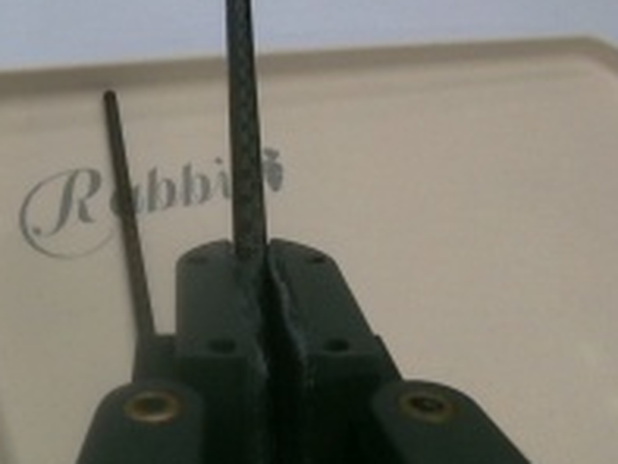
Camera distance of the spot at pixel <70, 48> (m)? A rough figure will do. 0.24
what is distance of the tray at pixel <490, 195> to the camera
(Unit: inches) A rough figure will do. 12
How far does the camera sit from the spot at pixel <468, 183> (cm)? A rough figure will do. 30
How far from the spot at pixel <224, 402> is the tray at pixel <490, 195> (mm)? 243
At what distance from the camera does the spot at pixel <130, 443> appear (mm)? 64
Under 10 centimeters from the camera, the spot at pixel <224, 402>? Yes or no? yes
